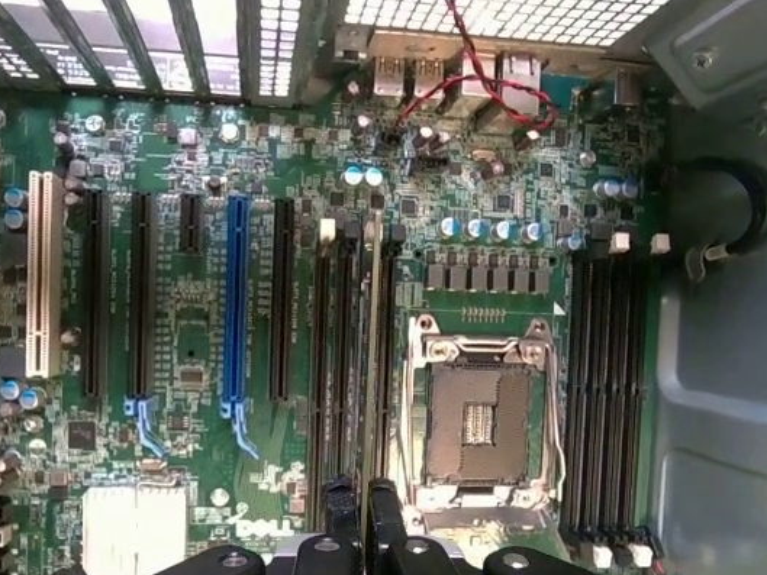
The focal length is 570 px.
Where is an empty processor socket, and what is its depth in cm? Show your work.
Pixel: (477, 423)
Endpoints: (475, 485), (482, 364)
Apparent size = √((482 - 475)² + (485 - 364)²) = 121 px
Actual size ≈ 5.7 cm
Distance from the camera = focal length × actual size / apparent size = 570 × 5.7 / 121 = 26.9 cm
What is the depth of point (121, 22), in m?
0.188
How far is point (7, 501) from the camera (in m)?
0.248
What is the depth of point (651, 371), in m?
0.281
